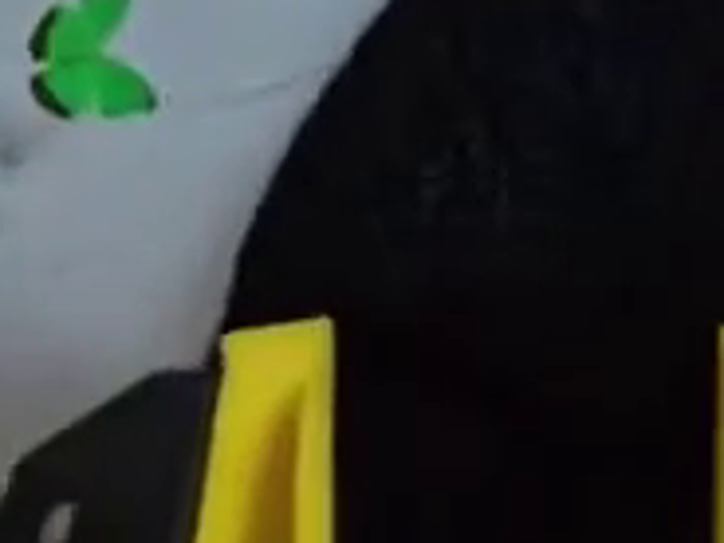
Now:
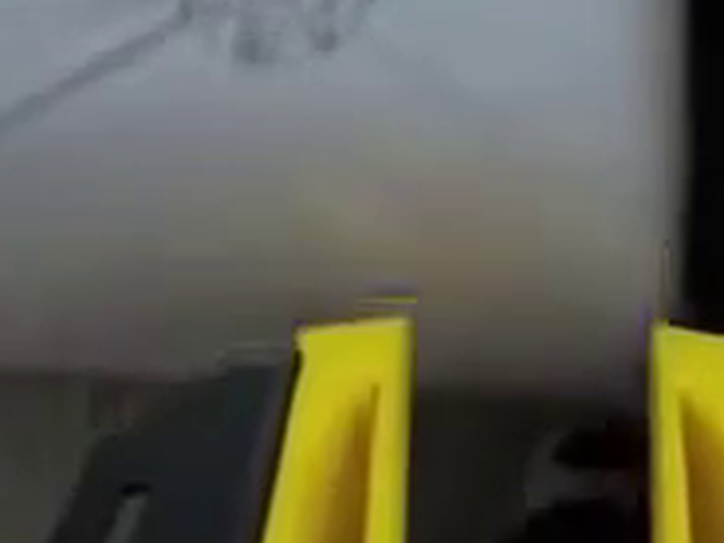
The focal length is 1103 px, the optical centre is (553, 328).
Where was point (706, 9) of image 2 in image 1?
out of view
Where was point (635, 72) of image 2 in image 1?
out of view
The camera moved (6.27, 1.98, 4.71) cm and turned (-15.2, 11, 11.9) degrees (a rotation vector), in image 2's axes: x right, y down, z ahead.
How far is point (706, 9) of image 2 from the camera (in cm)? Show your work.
Match in image 1: out of view, so can't triangulate
Estimated depth ≈ 21.1 cm
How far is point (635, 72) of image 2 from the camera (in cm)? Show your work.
Match in image 1: out of view, so can't triangulate
Estimated depth ≈ 20.7 cm
